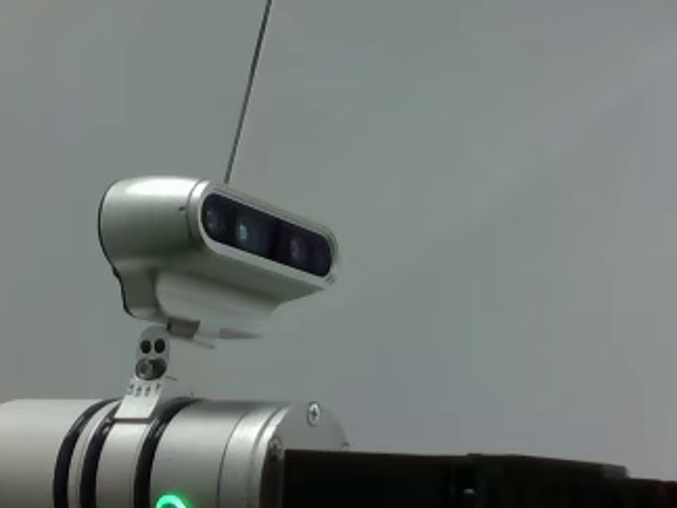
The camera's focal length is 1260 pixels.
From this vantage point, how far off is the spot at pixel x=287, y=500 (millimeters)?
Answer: ~458 mm
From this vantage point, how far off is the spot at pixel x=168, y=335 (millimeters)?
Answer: ~504 mm
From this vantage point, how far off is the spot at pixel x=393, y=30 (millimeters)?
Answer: ~957 mm
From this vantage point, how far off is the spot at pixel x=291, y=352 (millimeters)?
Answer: ~833 mm
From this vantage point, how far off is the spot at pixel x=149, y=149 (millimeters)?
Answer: ~827 mm
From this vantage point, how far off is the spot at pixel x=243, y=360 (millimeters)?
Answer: ~814 mm
